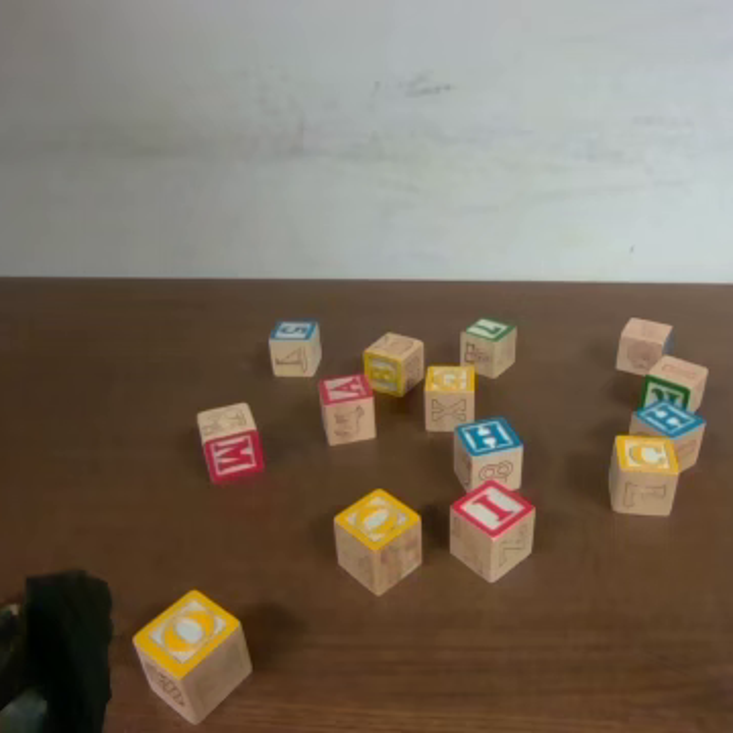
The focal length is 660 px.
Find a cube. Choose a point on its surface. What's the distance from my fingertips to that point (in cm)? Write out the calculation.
Where the fingertips would meet: at (426, 602), depth ~ 9.5 cm
Cube: at (495, 516), depth ~ 31.2 cm
Forward = object depth - fingertip depth = 31.2 - 9.5 = 21.7 cm
Right of the fingertips ~ 3.0 cm
Down from the fingertips ~ 3.6 cm
Straight-line distance = sqrt(forward**2 + right**2 + down**2) = sqrt(21.7**2 + 3.0**2 + 3.6**2) = 22.2 cm
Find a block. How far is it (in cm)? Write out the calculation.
Location: (192, 648)
Opposite edges: (155, 691), (232, 614)
Size in pixels = sqrt((232 - 155)**2 + (691 - 614)**2) = 109 px
Real size ~ 4.1 cm
Distance from the camera = focal length * real size / size in pixels = 660 * 4.1 / 109 = 24.8 cm
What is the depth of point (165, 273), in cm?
65.6
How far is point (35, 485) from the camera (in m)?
0.38
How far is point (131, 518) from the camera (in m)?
0.36
